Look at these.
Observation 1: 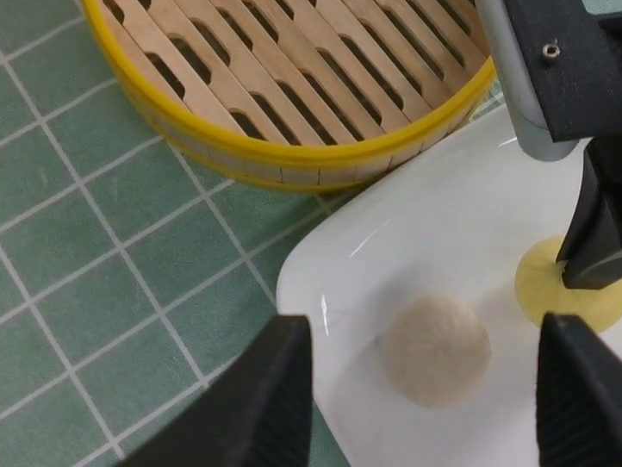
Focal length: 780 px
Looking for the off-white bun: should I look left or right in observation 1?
right
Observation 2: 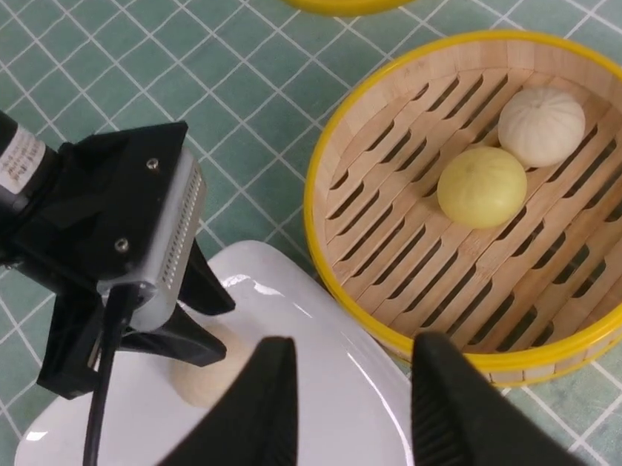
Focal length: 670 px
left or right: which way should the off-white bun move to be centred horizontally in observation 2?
left
